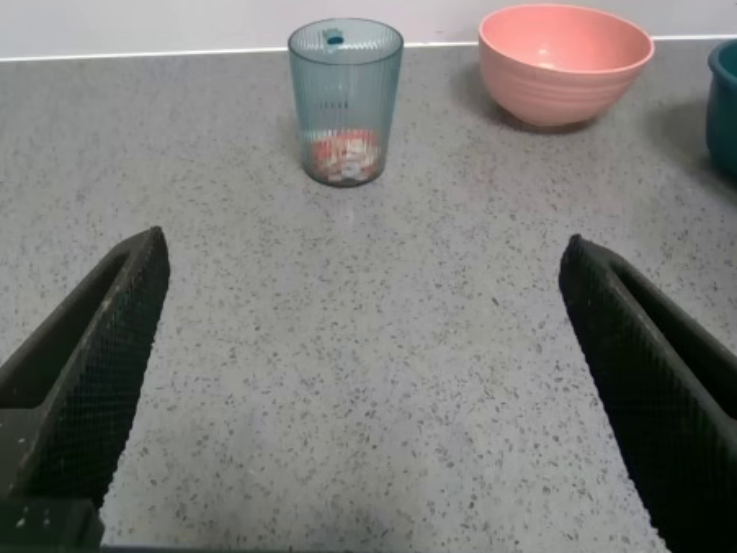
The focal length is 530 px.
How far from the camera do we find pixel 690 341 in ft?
0.311

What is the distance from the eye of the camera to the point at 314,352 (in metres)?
0.322

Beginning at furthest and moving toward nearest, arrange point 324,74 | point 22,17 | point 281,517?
point 22,17, point 324,74, point 281,517

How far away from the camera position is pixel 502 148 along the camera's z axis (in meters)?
0.486

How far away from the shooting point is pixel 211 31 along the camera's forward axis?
0.602 metres

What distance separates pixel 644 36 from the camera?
476mm

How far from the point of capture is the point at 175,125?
50.3cm

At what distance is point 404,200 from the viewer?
1.406 ft

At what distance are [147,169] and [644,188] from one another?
0.420 m

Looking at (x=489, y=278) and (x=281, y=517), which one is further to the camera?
(x=489, y=278)

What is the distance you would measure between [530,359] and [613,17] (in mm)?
362

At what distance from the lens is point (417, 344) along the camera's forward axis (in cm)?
32.9

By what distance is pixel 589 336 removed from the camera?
116mm

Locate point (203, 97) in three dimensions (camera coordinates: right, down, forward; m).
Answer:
(-0.175, -0.190, 0.542)

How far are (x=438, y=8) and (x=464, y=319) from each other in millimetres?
430

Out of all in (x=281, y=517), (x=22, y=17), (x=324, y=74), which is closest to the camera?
(x=281, y=517)

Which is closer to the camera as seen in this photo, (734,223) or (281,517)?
(281,517)

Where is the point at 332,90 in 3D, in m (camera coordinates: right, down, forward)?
(-0.026, -0.131, 0.371)

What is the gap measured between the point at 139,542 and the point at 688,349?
24.5cm

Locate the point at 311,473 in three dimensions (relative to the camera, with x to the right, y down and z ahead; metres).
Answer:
(-0.030, 0.101, 0.269)

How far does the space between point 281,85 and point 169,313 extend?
324mm

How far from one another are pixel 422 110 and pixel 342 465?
37.3 centimetres

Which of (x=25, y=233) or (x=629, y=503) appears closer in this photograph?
(x=629, y=503)
